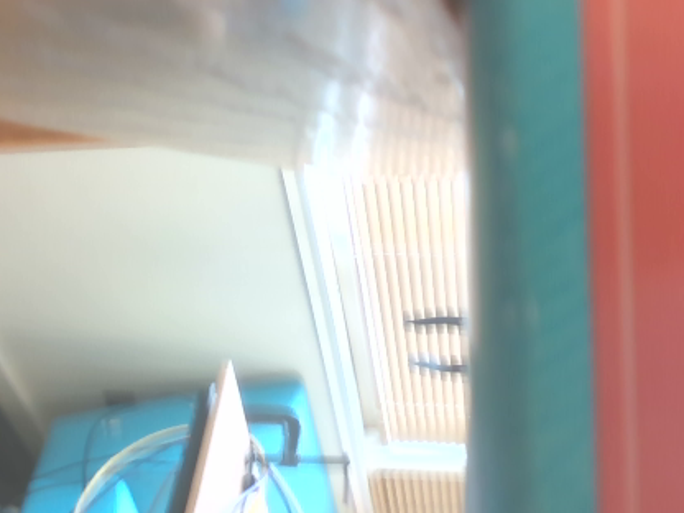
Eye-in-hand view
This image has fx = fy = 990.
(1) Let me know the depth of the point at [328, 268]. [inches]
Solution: 74.5 inches
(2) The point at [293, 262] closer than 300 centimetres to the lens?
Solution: yep
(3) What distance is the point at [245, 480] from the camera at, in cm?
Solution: 139.2 centimetres
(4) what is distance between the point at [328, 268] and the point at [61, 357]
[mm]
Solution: 640 millimetres
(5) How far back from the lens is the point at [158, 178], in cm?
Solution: 177.0 centimetres
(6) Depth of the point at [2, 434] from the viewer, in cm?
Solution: 224.1 centimetres
